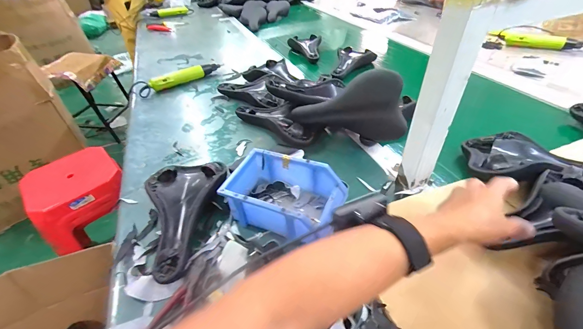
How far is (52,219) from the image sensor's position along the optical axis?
876 millimetres

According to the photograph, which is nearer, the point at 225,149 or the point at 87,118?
the point at 225,149

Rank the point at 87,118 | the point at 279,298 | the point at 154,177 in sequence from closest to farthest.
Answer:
the point at 279,298, the point at 154,177, the point at 87,118

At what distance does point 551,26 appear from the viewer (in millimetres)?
1324

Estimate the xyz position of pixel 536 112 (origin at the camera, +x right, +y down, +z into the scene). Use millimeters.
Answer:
(624, -132, 698)

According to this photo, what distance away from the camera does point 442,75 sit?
14.52 inches

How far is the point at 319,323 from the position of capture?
23.5cm

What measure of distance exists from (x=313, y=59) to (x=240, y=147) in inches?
21.81

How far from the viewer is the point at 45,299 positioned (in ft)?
2.308

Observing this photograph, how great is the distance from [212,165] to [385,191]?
1.095 feet

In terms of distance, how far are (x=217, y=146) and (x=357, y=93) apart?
34.0 centimetres

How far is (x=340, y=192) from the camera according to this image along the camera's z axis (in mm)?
458

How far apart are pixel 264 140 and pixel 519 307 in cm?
51.0

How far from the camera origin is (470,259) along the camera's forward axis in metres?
0.366

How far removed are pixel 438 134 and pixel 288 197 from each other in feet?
0.875

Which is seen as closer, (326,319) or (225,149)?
(326,319)

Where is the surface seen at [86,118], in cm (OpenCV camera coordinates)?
(-149.9, -33.2, 200.4)

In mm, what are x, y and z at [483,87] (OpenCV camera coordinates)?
(520, -210, 744)

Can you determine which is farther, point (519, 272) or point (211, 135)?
point (211, 135)

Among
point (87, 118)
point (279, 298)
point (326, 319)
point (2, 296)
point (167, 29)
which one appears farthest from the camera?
point (87, 118)

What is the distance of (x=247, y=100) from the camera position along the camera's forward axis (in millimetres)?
818

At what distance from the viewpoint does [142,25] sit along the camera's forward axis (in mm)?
1334

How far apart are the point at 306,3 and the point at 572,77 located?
145.4 cm
